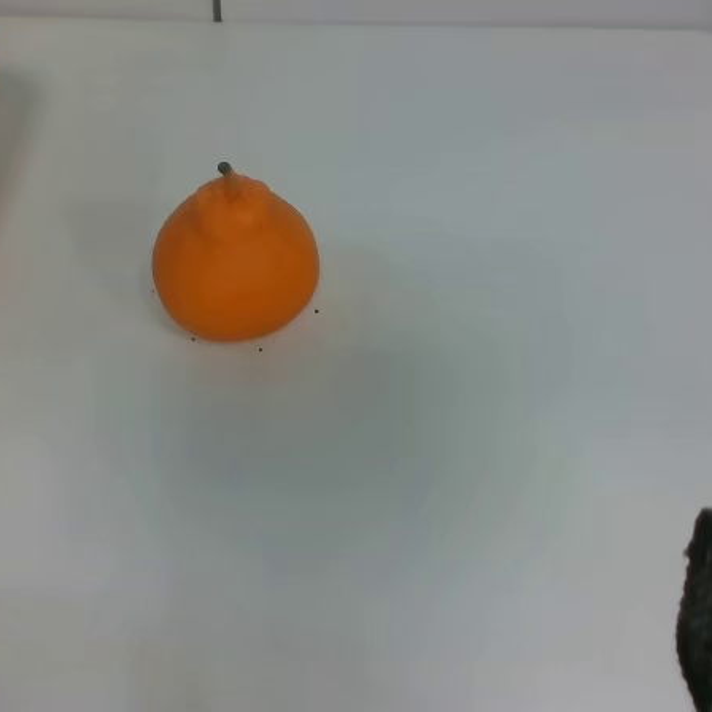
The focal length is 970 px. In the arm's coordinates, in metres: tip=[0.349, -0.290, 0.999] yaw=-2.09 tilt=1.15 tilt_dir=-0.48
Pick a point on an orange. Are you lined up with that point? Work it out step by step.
Orange: at (236, 259)
Going straight down, the gripper lands: below the picture
Offset right in the picture ≈ -0.035 m
Offset up in the picture ≈ 0.275 m
Picture right, in the arm's axes = (cos(yaw), sin(yaw)) = (cos(-2.09), sin(-2.09)) = (-0.496, -0.868)
Picture up, in the arm's axes = (-sin(yaw), cos(yaw)) = (0.868, -0.496)
Move = offset right * picture right + offset up * picture up = -0.035 * (-0.496, -0.868) + 0.275 * (0.868, -0.496) = (0.256, -0.106) m
Target = tip + move = (0.349, -0.290) + (0.256, -0.106) = (0.605, -0.396) m
Length of the move = sqrt(0.256^2 + (-0.106)^2) = 0.277 m
Lined up (within 0.02 m)? 0.277 >= 0.02, so no
